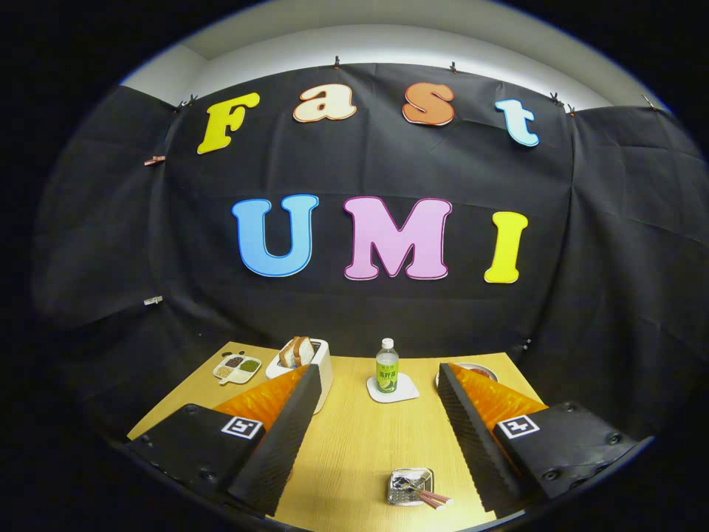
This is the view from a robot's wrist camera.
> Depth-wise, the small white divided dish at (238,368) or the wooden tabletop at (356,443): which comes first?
The wooden tabletop
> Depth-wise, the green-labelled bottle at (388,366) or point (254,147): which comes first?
The green-labelled bottle at (388,366)
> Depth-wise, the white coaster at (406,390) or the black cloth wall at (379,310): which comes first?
The white coaster
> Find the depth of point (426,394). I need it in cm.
Roughly 60 cm
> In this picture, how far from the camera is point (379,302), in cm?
Roughly 86 cm
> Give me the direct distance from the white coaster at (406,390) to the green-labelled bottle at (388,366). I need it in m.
Roughly 0.15 m
